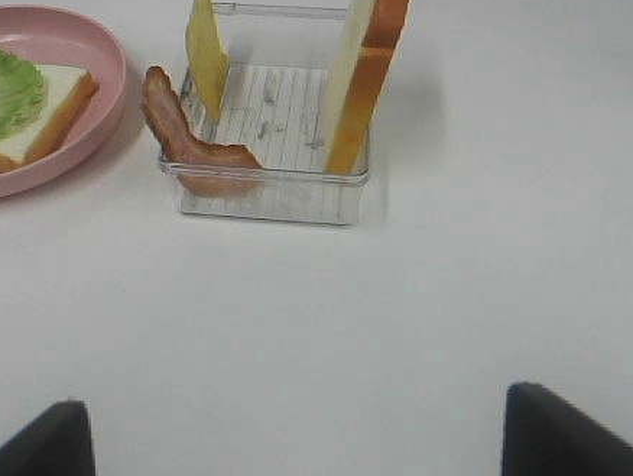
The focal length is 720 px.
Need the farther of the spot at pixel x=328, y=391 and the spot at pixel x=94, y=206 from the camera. The spot at pixel x=94, y=206
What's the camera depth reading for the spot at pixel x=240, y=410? 385 mm
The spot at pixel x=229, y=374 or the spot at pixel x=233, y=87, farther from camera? The spot at pixel x=233, y=87
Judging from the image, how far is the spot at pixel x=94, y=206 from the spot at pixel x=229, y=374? 164 mm
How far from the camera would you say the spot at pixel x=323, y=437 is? 376 mm
